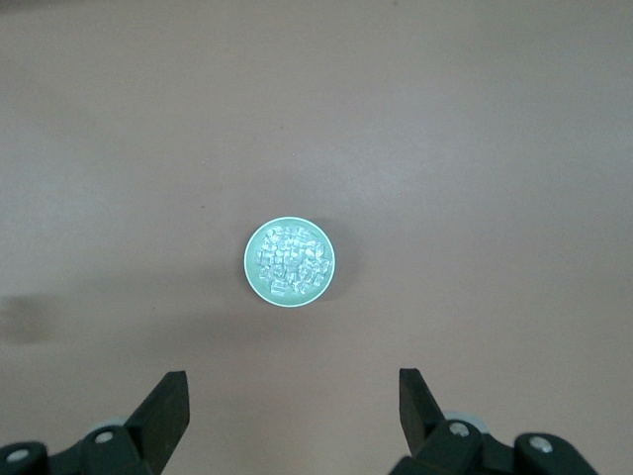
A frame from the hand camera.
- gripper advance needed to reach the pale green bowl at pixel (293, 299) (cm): 42.0
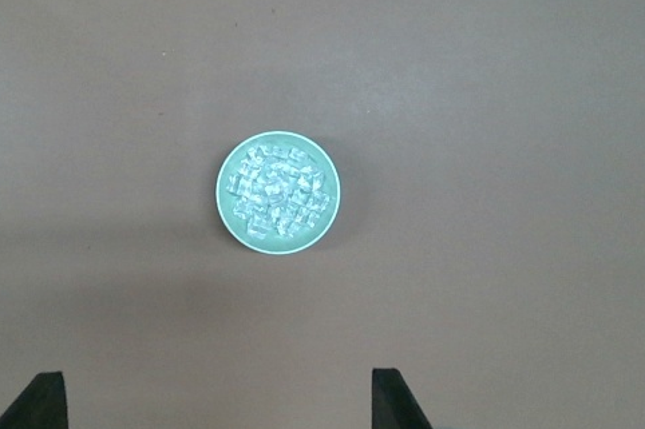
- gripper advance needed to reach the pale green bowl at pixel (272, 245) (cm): 42.0
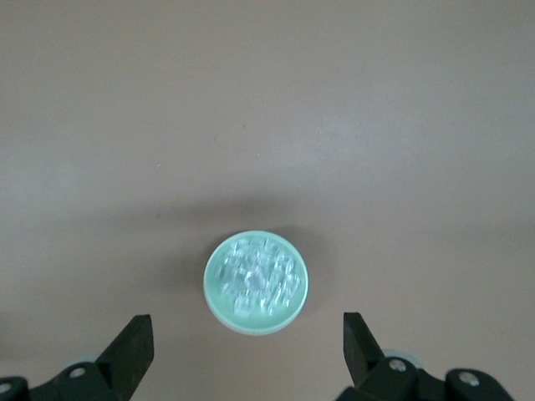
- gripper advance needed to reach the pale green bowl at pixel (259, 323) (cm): 26.1
